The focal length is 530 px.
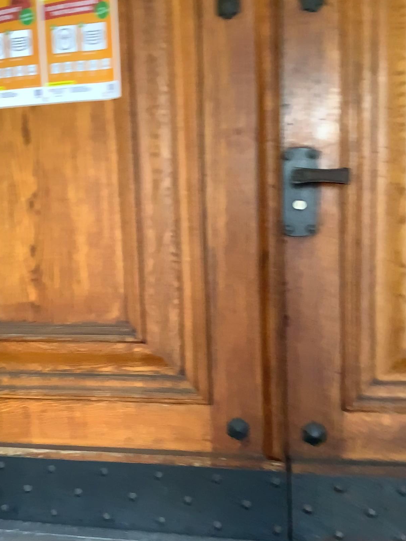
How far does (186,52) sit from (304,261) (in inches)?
24.0

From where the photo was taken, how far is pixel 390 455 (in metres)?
1.40

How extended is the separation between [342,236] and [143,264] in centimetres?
52

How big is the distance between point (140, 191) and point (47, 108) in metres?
0.34

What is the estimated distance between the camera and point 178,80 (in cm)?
137

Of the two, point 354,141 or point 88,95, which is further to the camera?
point 88,95

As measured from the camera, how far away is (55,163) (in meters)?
1.45

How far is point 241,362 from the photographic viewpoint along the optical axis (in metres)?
1.44

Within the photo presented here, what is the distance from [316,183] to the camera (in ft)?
4.44

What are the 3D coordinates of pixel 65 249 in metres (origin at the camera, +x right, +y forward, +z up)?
(-0.38, 1.48, 0.06)

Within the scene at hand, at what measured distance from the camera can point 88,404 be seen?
4.99ft

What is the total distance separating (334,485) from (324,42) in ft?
3.71

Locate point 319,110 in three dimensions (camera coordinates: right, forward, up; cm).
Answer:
(29, 133, 39)

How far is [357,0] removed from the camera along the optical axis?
4.21 ft

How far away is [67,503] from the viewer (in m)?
1.55

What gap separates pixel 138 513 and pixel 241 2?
4.56 feet

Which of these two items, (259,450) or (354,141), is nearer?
(354,141)

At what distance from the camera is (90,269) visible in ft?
4.83

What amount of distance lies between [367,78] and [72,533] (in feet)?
4.76

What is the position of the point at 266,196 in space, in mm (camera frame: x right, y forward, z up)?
(163, 1373, 190)

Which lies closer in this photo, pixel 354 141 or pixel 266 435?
pixel 354 141
